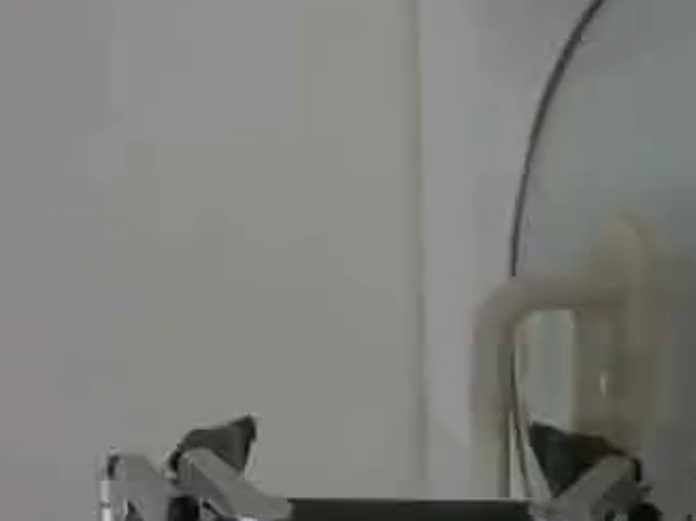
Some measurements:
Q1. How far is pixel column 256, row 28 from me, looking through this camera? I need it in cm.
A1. Looks like 50.6 centimetres.

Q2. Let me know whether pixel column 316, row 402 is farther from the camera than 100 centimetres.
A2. no

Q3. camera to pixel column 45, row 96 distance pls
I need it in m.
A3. I'd say 0.494 metres.

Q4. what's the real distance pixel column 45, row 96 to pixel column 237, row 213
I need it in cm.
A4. They're about 15.6 centimetres apart.

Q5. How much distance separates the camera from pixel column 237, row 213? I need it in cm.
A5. The depth is 52.7 centimetres.

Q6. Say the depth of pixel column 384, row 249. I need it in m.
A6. The camera is 0.548 metres from pixel column 384, row 249.

